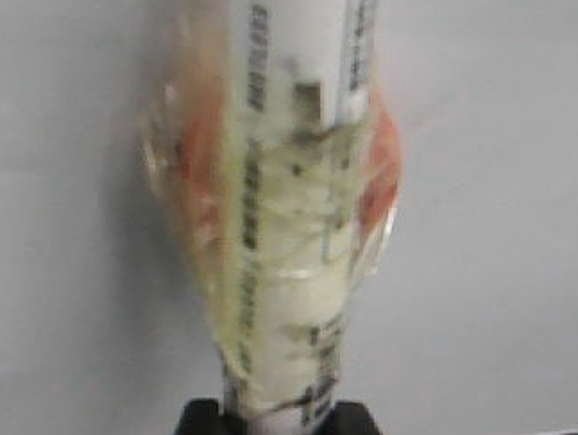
Prompt: How far is the spot at pixel (178,165) from me, looking through this camera?
Response: 10.1cm

Prompt: Looking at this photo, what's the depth of the spot at pixel (306,144)?
Response: 8.0cm

Prompt: Which one is less deep in the scene, the spot at pixel (147,240) or the spot at pixel (219,341)?
Response: the spot at pixel (219,341)

Prompt: Check whether the distance from the camera to the spot at pixel (380,13) exceeds 7cm. Write 1 for yes and 0 for no.
Response: 1

Prompt: The spot at pixel (315,307) is how far from the camera?
Response: 9.3cm

Prompt: Would the spot at pixel (308,144) be more than 20cm from the camera in this shot? Write 1 for yes and 0 for no.
Response: 0

